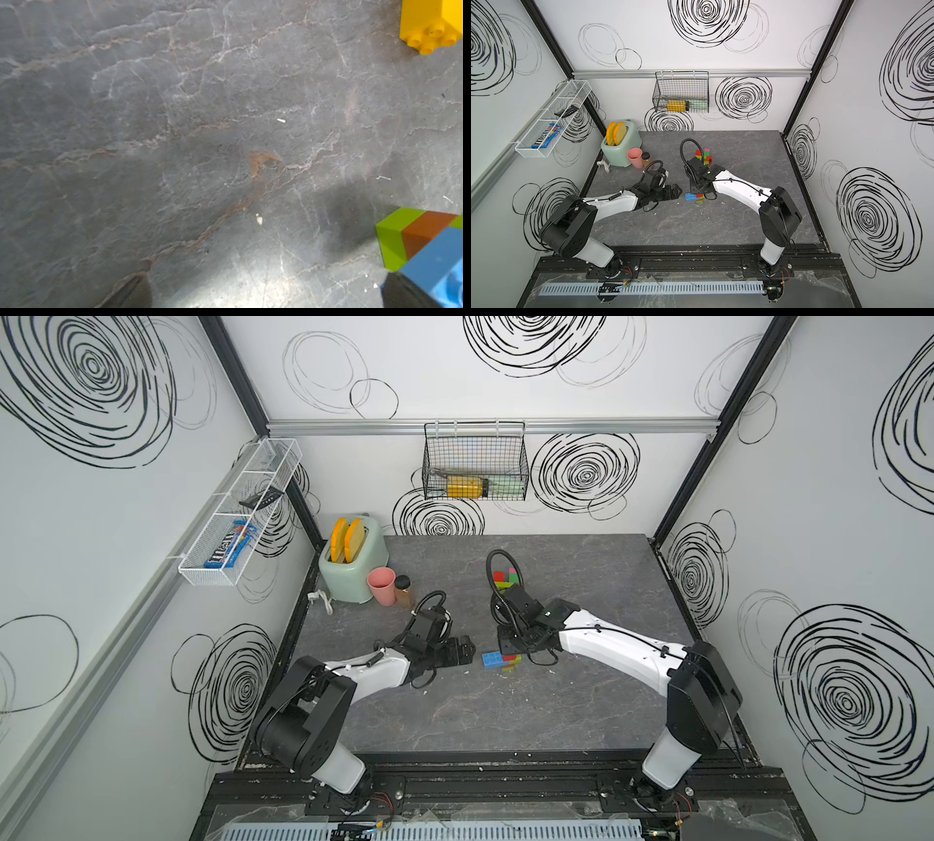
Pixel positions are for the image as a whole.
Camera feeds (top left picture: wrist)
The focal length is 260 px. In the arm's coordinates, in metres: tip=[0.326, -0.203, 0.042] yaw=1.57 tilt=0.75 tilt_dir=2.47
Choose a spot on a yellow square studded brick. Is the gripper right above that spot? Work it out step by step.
Yellow square studded brick: at (435, 7)
Where the gripper would land: (228, 261)
Offset right in the image ≈ 0.139 m
Offset up in the image ≈ 0.148 m
Image right, in the arm's axes = (cos(yaw), sin(yaw)) = (cos(1.57), sin(1.57)) = (0.001, 1.000)
Image up, in the arm's axes = (-sin(yaw), cos(yaw)) = (-1.000, 0.001)
Move = offset right · image right + offset up · image up = 0.139 · (0.001, 1.000) + 0.148 · (-1.000, 0.001) = (-0.148, 0.139) m
New position = tip + move = (0.326, -0.203) + (-0.148, 0.139) = (0.178, -0.064) m
Distance to move = √((-0.148)² + 0.139²) = 0.203 m
Lined up (within 0.02 m)? 0.203 ≥ 0.02, so no
